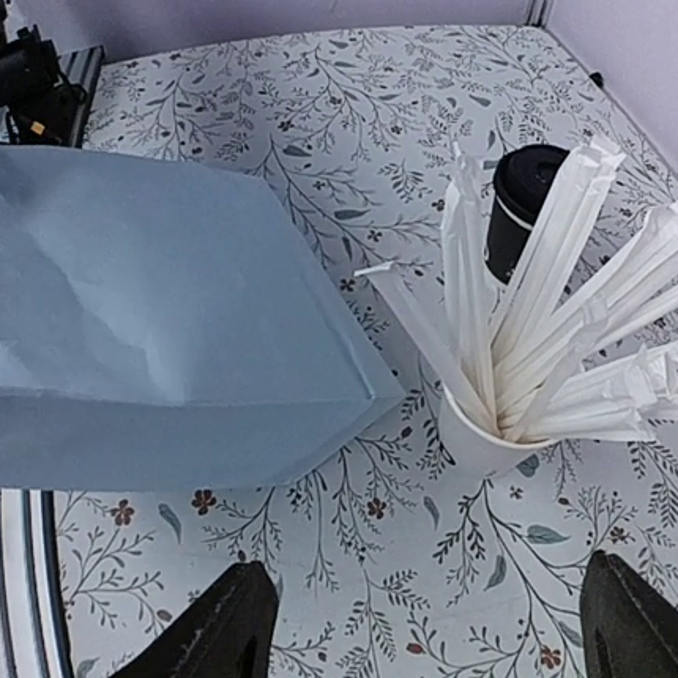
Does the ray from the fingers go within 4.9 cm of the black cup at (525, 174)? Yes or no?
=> no
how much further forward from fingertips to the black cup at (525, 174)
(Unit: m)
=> roughly 0.34 m
